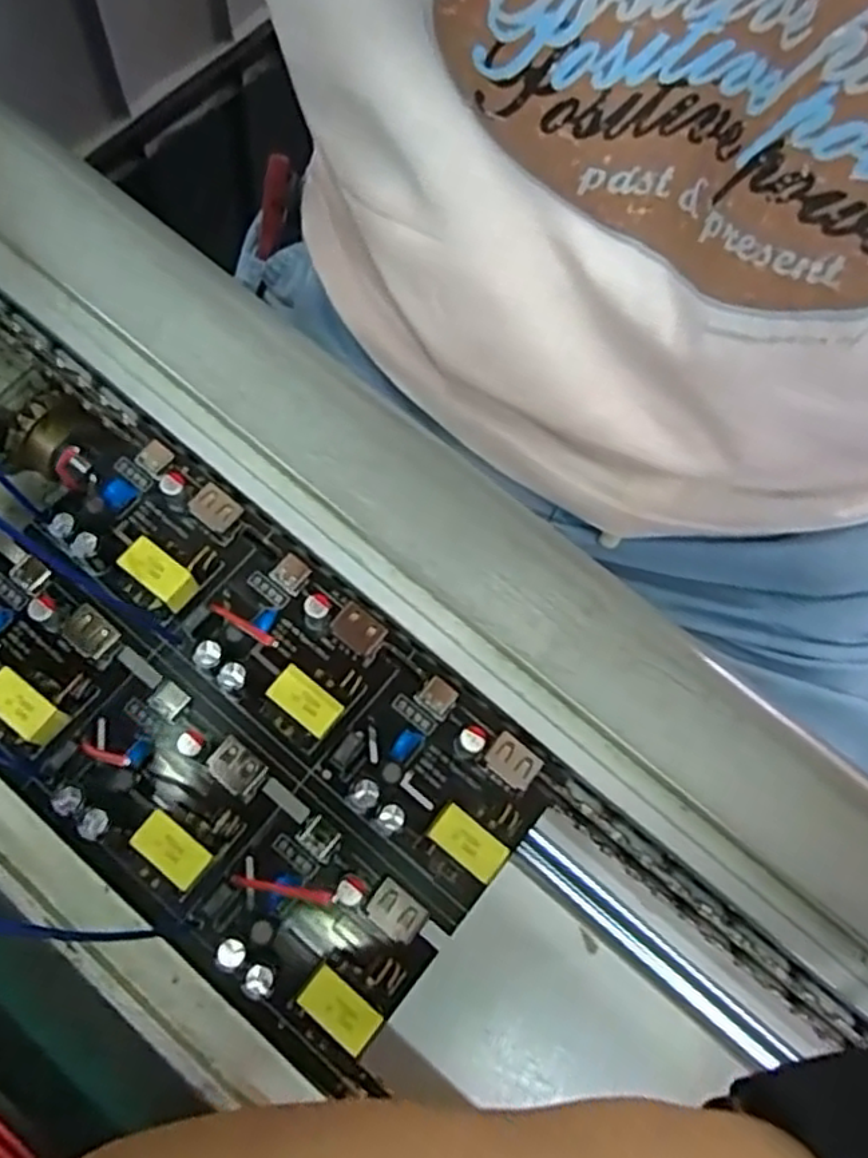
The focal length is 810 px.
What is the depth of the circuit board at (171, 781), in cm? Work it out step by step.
Opposite edges: (65, 734), (216, 889)
Actual span ≈ 5.3 cm
Apparent span = √((216 - 65)² + (889 - 734)²) = 216 px
Distance = focal length · actual span / apparent span = 810 · 5.3 / 216 = 19.9 cm
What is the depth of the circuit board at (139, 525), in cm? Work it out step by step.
Opposite edges: (52, 455), (213, 582)
Actual span ≈ 5.6 cm
Apparent span = √((213 - 52)² + (582 - 455)²) = 205 px
Distance = focal length · actual span / apparent span = 810 · 5.6 / 205 = 22.1 cm
